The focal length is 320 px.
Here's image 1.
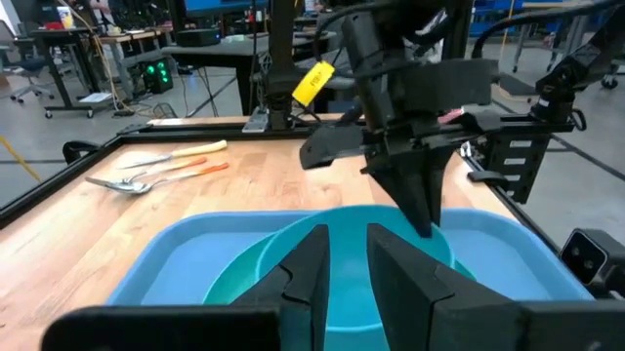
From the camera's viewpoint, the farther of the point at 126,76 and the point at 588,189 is the point at 126,76.
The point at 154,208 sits 47cm from the camera.
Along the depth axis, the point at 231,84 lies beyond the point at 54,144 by 82cm.
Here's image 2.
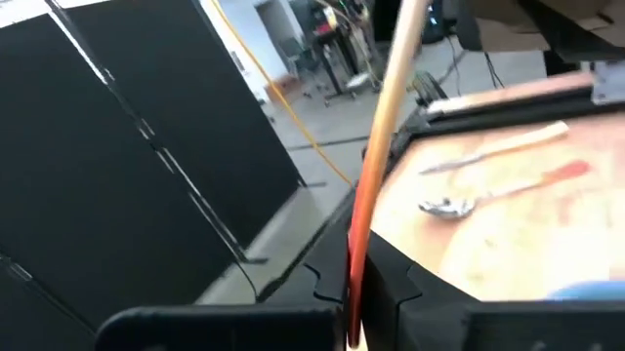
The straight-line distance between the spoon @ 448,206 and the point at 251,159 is 195cm.
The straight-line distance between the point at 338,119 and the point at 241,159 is 184cm.
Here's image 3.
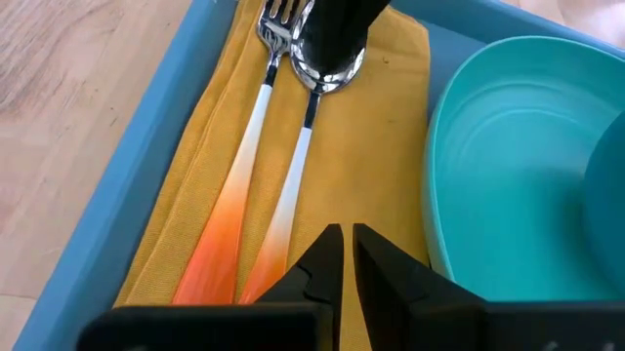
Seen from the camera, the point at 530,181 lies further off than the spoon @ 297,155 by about 3cm.
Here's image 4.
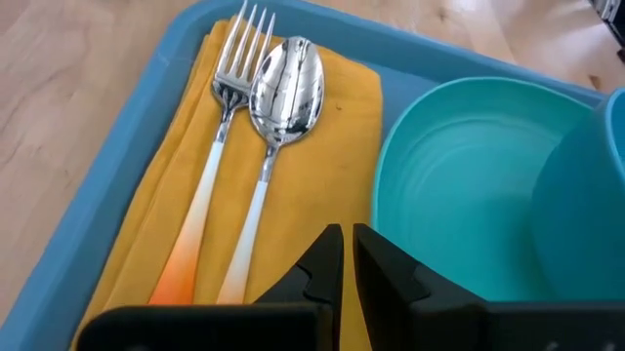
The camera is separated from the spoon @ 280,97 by 17cm.
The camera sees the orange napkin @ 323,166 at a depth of 17cm.
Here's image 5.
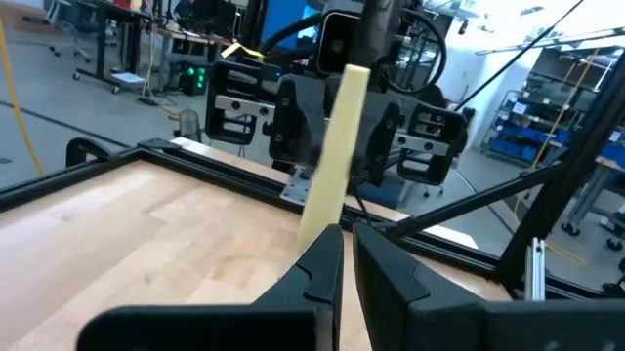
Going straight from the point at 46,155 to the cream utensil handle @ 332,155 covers 249cm.
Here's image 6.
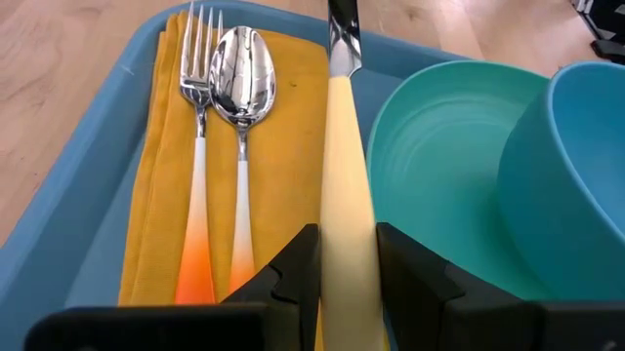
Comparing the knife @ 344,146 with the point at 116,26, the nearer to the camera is the knife @ 344,146.
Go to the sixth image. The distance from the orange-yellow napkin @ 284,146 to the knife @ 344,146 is 8cm.
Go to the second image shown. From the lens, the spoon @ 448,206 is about 41cm away.
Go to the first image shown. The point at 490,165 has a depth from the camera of 68cm.
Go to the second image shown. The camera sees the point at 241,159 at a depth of 219cm.
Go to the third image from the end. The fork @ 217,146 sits 16cm from the camera.
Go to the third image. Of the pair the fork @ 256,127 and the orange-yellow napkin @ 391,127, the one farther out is the orange-yellow napkin.
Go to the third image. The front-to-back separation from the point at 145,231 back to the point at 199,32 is 3cm.
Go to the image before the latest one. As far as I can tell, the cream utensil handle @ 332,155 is 16cm from the camera.
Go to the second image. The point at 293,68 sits 459cm from the camera.
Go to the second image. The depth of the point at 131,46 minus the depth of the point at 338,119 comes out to -204cm.
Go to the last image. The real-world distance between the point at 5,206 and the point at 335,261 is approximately 16cm.
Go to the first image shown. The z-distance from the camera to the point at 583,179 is 187cm.
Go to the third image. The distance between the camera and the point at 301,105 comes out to 16cm.
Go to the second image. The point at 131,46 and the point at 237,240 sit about 131cm from each other.
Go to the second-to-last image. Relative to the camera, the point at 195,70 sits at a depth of 426cm.
